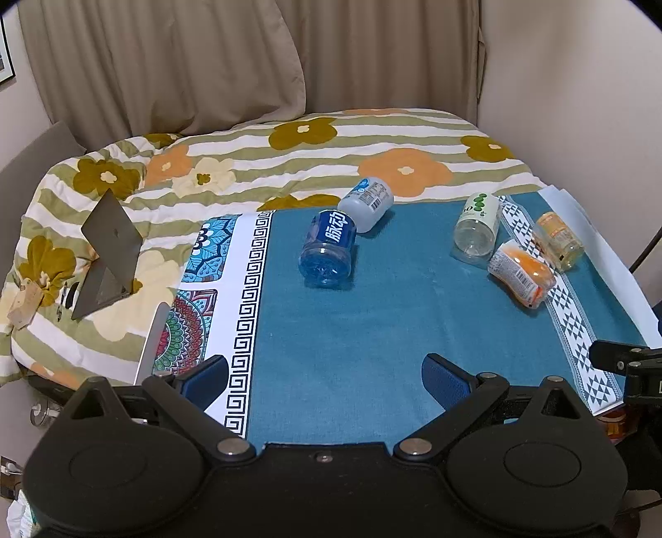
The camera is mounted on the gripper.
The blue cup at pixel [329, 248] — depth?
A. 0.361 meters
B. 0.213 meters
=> A. 0.361 meters
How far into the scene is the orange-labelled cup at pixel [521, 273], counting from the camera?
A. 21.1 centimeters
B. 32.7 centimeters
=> B. 32.7 centimeters
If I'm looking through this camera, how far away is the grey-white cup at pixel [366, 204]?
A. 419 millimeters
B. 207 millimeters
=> A. 419 millimeters
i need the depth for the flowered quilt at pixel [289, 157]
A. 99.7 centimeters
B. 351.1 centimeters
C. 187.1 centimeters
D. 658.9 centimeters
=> A. 99.7 centimeters
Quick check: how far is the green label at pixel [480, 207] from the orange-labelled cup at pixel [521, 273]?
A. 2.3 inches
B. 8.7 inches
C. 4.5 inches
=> C. 4.5 inches
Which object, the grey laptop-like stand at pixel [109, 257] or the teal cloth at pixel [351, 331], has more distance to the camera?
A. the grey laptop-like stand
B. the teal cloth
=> A. the grey laptop-like stand
